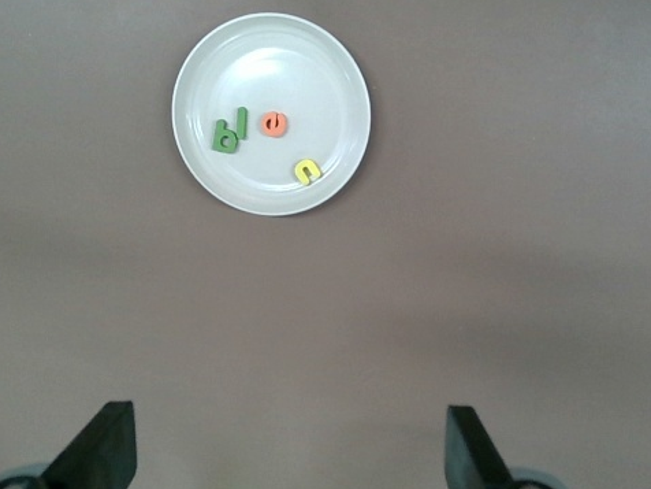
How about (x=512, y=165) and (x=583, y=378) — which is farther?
(x=583, y=378)

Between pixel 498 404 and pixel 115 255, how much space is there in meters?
0.474

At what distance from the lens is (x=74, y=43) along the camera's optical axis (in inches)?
21.08

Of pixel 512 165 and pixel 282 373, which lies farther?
pixel 282 373

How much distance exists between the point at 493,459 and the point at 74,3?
0.579 m

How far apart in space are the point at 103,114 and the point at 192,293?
216 millimetres

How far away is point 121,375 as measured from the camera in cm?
63.6

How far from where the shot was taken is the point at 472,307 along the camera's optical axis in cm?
59.6

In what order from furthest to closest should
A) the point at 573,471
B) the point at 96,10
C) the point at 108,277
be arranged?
the point at 573,471 > the point at 108,277 > the point at 96,10

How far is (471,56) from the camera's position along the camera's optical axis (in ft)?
1.724

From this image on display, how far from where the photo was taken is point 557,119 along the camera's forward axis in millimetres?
539

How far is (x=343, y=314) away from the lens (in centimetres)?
60.4

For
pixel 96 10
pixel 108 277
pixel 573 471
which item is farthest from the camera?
pixel 573 471

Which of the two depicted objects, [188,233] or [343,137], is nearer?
[343,137]

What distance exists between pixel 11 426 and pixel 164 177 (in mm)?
377

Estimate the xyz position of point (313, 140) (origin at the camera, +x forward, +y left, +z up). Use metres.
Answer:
(0.547, 0.012, 0.108)

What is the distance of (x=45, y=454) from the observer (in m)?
0.669

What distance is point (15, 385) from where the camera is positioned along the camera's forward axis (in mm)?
645

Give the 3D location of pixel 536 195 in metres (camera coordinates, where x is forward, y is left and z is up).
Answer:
(0.560, -0.226, 0.053)

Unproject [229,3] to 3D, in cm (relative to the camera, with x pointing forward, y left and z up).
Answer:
(52.0, 9.7, 24.1)

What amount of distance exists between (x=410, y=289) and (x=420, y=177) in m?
0.126

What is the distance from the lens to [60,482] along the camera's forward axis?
4.54 inches

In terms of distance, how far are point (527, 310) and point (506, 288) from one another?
0.118ft
